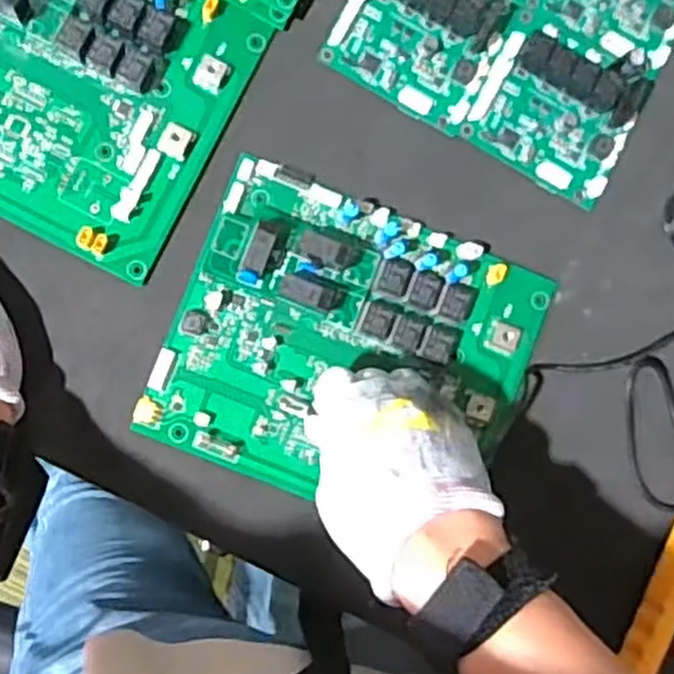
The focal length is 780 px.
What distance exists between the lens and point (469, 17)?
47.4 centimetres

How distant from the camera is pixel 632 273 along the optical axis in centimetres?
49.9

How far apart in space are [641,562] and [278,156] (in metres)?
0.32

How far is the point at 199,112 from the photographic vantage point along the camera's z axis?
44.9cm

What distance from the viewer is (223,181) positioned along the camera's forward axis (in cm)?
45.0

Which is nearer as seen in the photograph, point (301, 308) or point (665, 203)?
point (301, 308)

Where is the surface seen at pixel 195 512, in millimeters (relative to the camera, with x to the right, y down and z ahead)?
(-82, 100, 441)

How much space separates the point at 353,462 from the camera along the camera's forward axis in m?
0.38

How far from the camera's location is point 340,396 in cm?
39.8

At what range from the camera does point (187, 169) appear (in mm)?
446

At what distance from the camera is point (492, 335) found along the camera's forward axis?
1.558 feet

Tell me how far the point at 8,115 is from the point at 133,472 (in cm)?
21.5

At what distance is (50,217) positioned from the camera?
42.8cm

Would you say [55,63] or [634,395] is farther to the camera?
[634,395]

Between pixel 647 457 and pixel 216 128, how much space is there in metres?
0.32

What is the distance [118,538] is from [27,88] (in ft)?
1.22

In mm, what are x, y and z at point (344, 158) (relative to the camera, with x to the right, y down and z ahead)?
(2, -106, 468)

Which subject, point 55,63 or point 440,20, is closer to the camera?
point 55,63

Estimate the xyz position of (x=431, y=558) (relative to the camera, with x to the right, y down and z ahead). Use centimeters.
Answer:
(4.0, 9.7, 35.3)

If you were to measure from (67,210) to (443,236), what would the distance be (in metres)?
0.22

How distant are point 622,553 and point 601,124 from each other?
0.26m
